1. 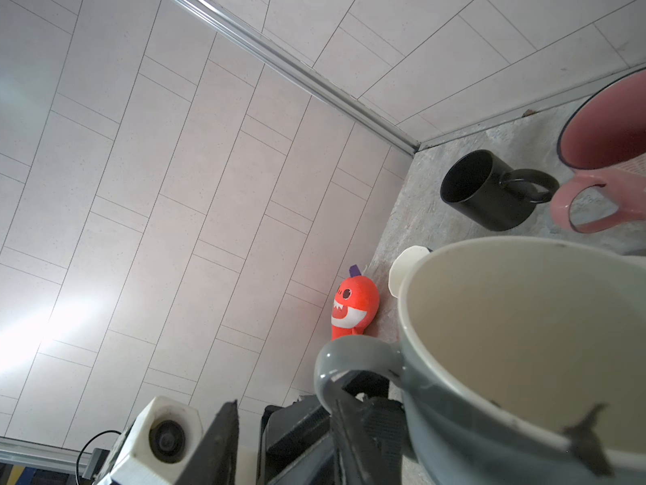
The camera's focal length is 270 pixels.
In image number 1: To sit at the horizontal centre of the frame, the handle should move left.
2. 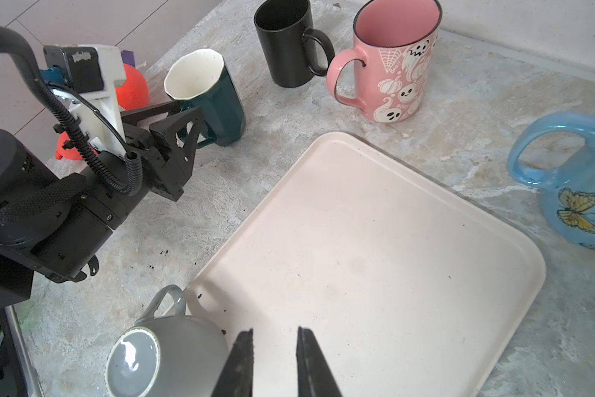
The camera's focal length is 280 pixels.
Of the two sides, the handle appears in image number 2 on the right.
